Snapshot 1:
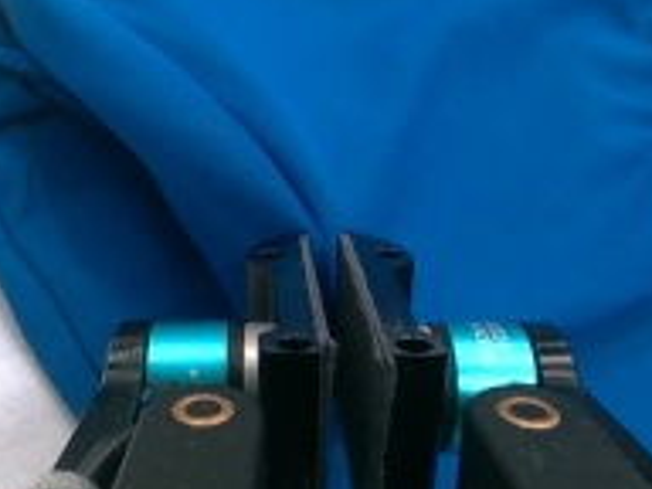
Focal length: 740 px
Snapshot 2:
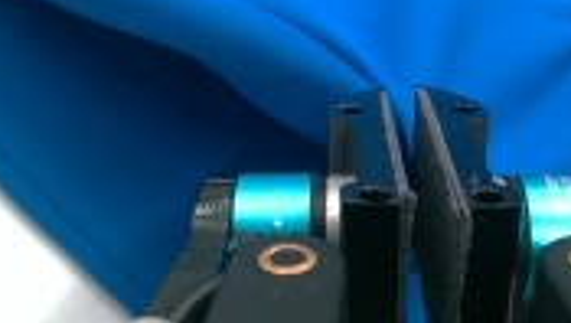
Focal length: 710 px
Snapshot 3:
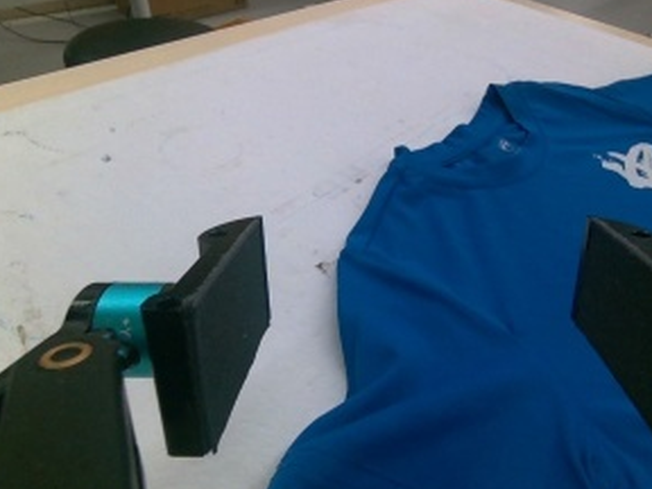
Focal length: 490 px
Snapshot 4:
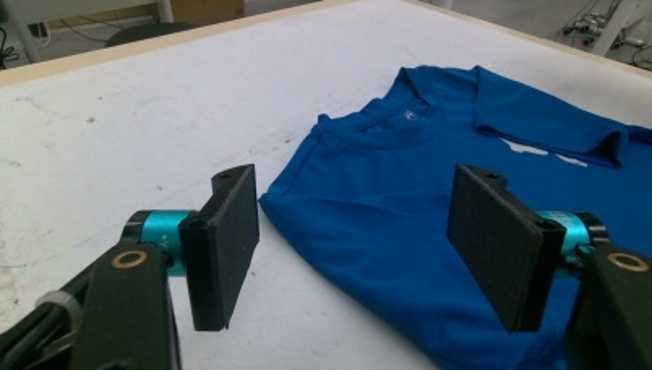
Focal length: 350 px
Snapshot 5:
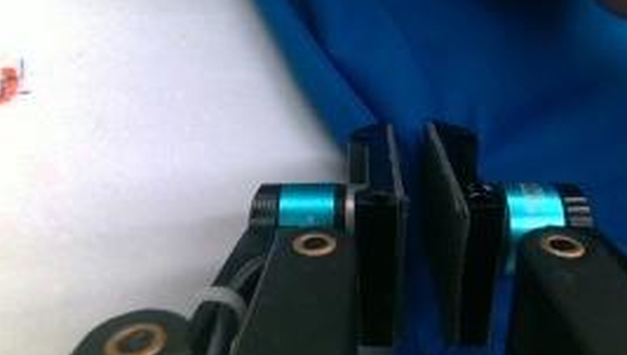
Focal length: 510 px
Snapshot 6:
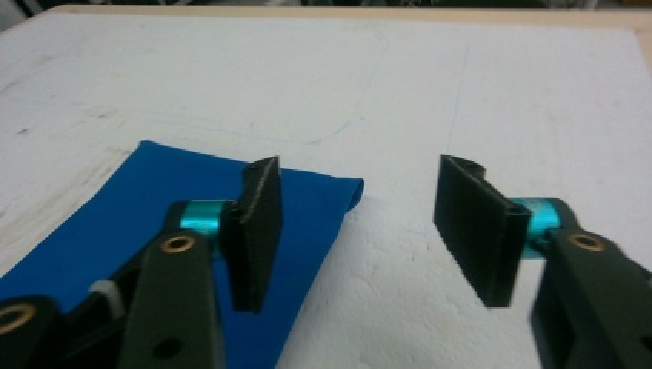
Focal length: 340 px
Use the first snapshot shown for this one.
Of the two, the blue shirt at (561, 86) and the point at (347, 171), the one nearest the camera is the point at (347, 171).
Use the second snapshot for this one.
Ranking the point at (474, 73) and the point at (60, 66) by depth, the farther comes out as the point at (474, 73).
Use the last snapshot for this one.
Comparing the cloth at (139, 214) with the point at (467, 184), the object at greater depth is the cloth at (139, 214).
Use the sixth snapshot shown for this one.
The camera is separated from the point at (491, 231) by 8.0cm.
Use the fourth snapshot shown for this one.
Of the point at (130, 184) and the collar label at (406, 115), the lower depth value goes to the point at (130, 184).
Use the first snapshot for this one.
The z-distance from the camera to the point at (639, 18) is 19.4cm.
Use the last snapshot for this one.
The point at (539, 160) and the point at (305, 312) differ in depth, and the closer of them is the point at (305, 312).
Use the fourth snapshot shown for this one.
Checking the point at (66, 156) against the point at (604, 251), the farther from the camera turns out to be the point at (66, 156).
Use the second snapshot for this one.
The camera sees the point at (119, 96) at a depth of 14.4cm.
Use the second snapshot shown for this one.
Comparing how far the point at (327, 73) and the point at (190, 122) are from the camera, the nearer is the point at (327, 73).
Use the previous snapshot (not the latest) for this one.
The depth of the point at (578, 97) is 13.1cm.
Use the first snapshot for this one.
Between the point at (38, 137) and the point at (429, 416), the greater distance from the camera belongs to the point at (38, 137).
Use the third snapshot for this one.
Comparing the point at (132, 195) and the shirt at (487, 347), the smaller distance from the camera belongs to the shirt at (487, 347).
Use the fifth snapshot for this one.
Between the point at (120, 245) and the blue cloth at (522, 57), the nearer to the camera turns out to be the point at (120, 245).
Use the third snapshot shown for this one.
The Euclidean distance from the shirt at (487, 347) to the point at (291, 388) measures 8.2cm.
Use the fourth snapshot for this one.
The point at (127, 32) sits 94.9cm from the camera.
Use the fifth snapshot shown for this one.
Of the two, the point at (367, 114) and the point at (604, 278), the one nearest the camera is the point at (604, 278).
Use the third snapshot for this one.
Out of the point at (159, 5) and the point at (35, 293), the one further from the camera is the point at (159, 5).
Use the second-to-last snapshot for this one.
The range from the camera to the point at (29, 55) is 11.8cm.
